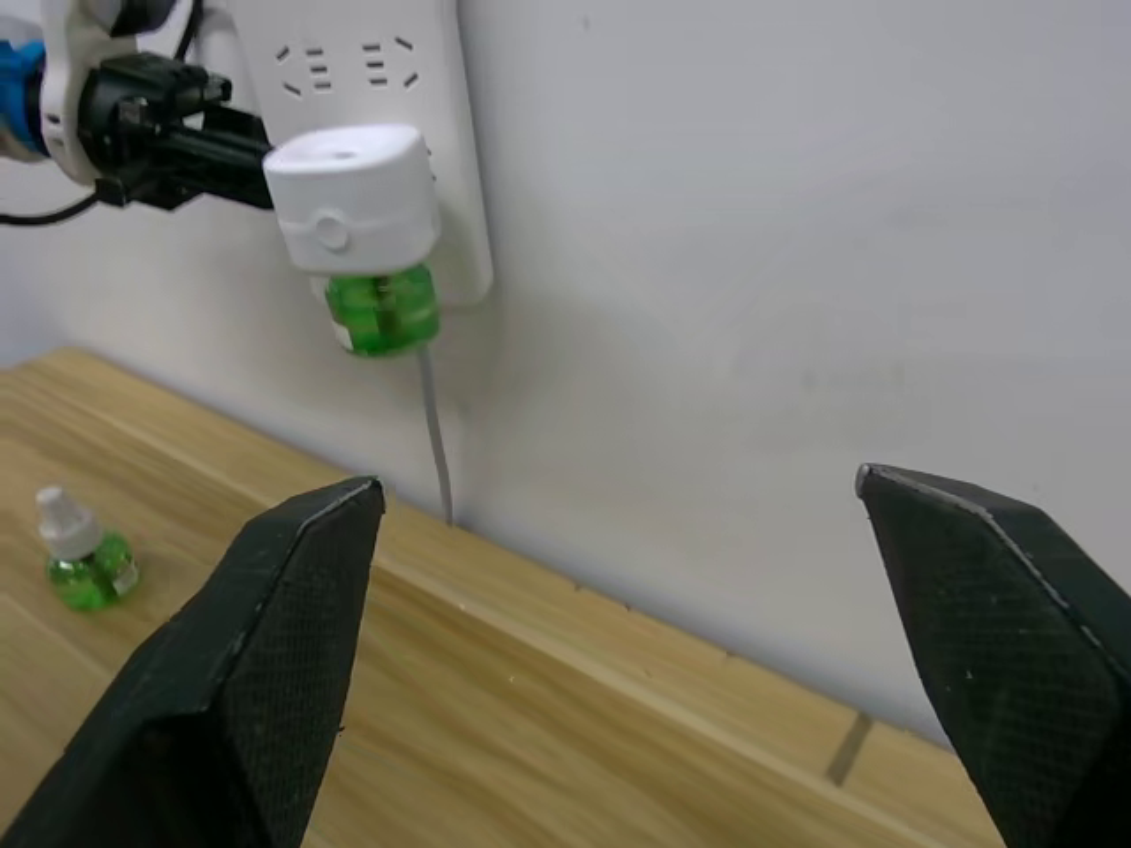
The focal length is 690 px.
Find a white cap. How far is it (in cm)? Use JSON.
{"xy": [68, 529], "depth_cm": 39.1}
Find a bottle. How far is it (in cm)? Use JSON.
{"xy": [92, 569], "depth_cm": 40.6}
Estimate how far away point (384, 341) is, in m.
0.292
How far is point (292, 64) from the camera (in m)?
0.303
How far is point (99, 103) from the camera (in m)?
0.288
